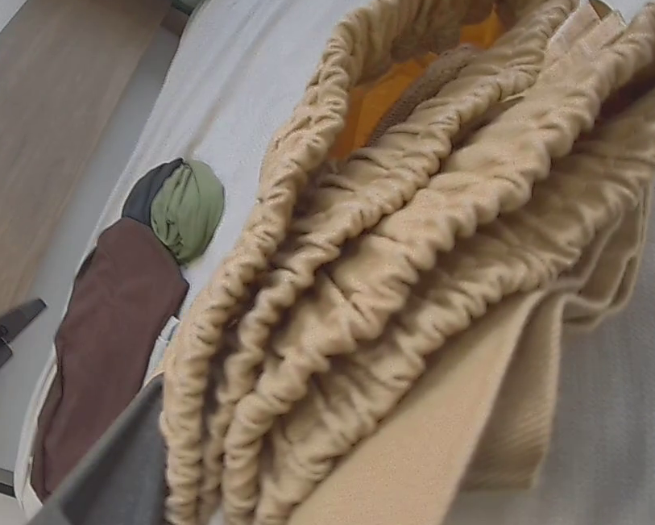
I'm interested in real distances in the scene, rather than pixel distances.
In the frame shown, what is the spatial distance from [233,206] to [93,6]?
103.9cm

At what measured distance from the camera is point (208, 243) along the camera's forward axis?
445mm

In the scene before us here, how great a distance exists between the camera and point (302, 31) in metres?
0.46

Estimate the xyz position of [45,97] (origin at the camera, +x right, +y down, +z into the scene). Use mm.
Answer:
(-712, -395, 842)

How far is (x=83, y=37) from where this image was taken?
3.032 feet

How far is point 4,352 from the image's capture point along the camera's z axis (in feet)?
1.00

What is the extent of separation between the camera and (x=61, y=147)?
0.86 metres

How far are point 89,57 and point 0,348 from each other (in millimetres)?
981

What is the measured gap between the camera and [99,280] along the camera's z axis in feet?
1.66

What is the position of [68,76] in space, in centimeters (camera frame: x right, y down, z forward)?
(-68.3, -47.6, 88.8)

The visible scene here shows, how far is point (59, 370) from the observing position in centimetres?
49.7

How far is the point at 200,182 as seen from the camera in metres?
0.47

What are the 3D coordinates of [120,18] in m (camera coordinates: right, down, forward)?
(-0.611, -0.722, 1.006)

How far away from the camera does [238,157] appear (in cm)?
46.4
